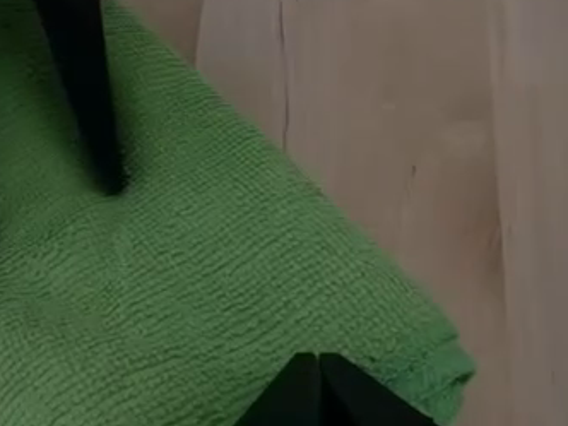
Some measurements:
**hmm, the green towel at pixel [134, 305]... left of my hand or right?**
left

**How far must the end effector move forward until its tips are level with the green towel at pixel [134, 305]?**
roughly 0.8 inches

